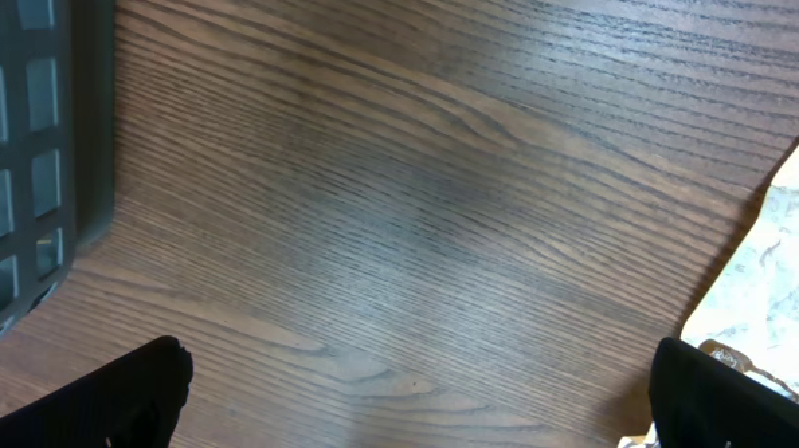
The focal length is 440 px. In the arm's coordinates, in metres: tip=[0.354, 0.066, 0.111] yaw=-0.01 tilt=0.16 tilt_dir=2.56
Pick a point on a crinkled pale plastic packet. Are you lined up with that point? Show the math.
Crinkled pale plastic packet: pixel (766, 315)
Spot straight below the gripper: (444, 192)
Error right in the picture ≈ 0.145 m
Error up in the picture ≈ -0.047 m
Picture right, in the arm's axes = (cos(yaw), sin(yaw)) = (cos(-0.01), sin(-0.01)) = (1.000, -0.010)
Picture up, in the arm's axes = (-sin(yaw), cos(yaw)) = (0.010, 1.000)
Move = error right × picture right + error up × picture up = 0.145 × (1.000, -0.010) + (-0.047) × (0.010, 1.000) = (0.145, -0.048) m
Goal = tip + move = (0.354, 0.066) + (0.145, -0.048) = (0.499, 0.018) m
Distance to move = √(0.145² + (-0.048)²) = 0.153 m
Lined up (within 0.02 m)? 0.153 ≥ 0.02, so no
